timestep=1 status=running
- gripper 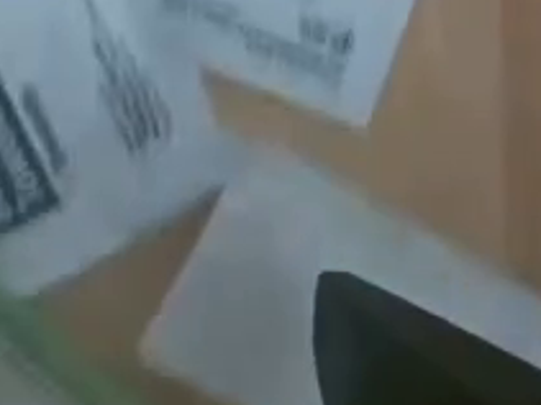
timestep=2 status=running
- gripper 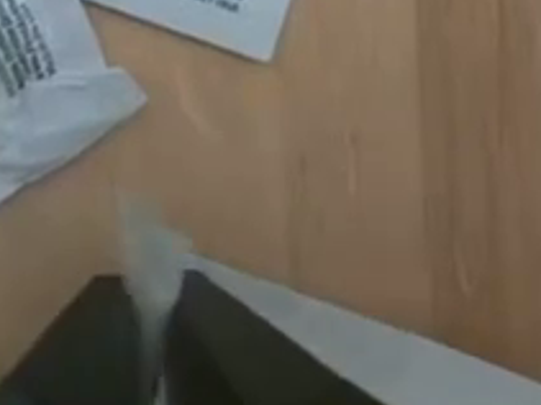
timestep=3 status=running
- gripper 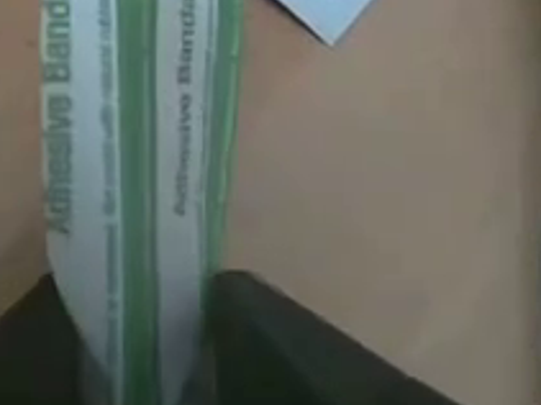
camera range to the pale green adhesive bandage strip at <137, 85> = 0.090 m
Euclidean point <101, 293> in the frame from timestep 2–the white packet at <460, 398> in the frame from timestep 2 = 0.053 m
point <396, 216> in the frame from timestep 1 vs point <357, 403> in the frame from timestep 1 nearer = point <357, 403> in the frame from timestep 1
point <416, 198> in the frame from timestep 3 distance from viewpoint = 0.123 m
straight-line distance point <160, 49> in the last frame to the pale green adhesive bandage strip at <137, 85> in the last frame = 0.005 m
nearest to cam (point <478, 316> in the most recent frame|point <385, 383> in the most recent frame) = point <385, 383> in the most recent frame
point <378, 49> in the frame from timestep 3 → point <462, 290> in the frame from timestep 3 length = 0.035 m
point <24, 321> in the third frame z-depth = 0.084 m
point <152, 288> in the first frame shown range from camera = 0.119 m
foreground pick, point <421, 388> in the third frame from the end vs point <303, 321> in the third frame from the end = point <421, 388> in the third frame from the end
